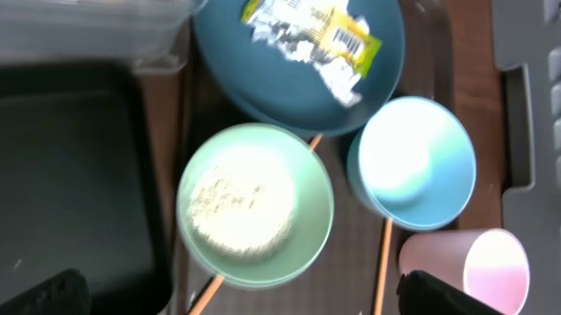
Input: Which answer, left or right, is the true side of the gripper where the pinkish-white cup sits in the camera view?
Output: right
Input: Nudging the pinkish-white cup so it sits nearer the image's vertical centre line means moving it which way, right or left?
Output: left
